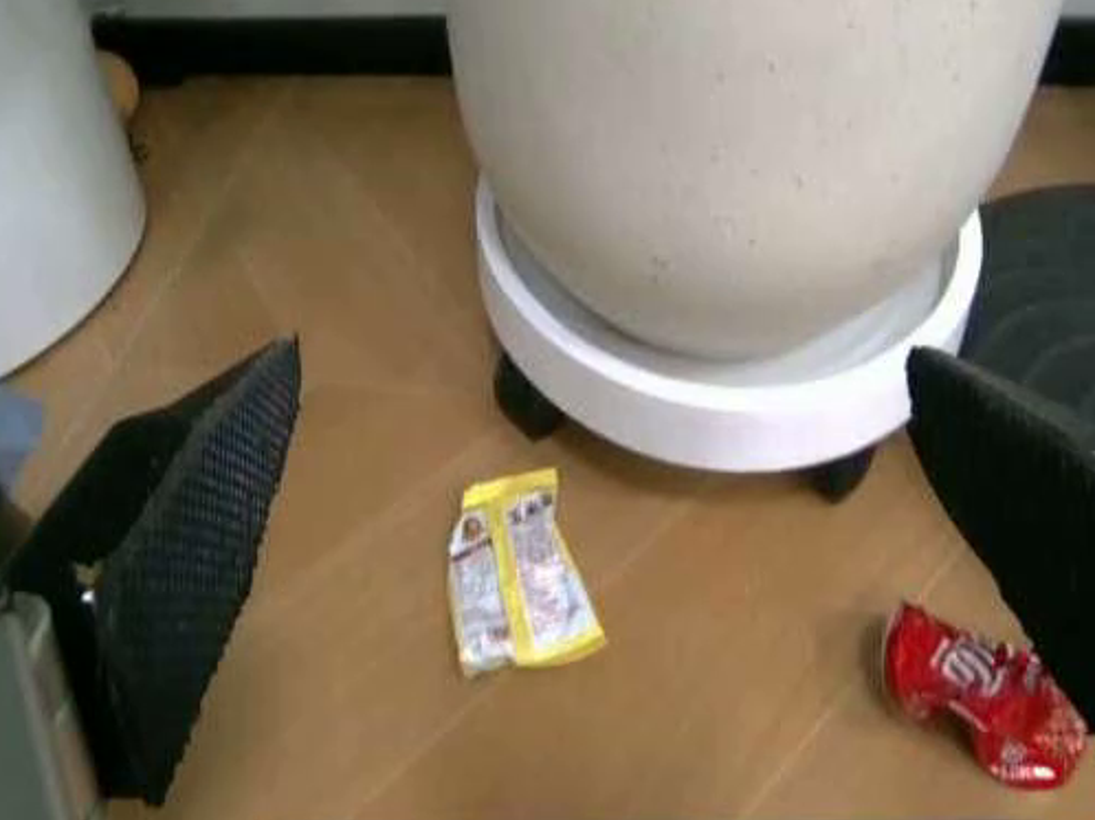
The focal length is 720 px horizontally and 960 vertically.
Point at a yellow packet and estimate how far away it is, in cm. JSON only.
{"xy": [522, 572], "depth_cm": 54.9}
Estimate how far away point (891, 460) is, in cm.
60.8
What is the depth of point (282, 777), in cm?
49.8
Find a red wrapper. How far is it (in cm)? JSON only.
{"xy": [981, 691], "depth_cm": 45.0}
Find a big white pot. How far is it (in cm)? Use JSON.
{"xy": [755, 82], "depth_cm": 37.6}
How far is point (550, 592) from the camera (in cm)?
54.1
